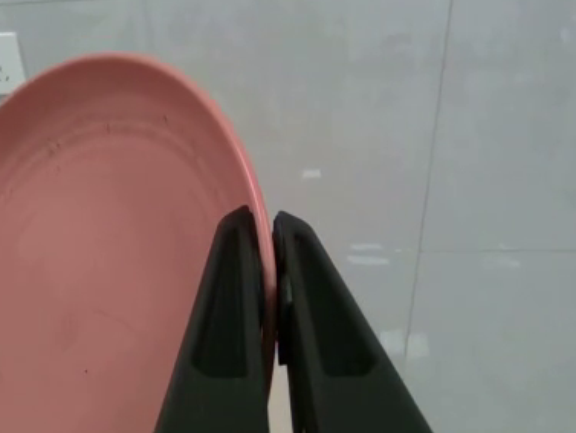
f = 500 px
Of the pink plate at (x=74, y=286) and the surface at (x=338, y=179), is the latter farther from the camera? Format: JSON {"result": true}
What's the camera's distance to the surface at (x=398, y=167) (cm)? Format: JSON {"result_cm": 70.5}
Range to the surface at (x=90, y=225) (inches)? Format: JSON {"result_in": 6.0}
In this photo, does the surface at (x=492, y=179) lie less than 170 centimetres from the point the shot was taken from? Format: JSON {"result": true}
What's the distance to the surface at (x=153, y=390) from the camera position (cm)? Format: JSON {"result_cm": 13.1}
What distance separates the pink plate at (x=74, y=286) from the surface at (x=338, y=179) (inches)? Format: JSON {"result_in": 22.8}
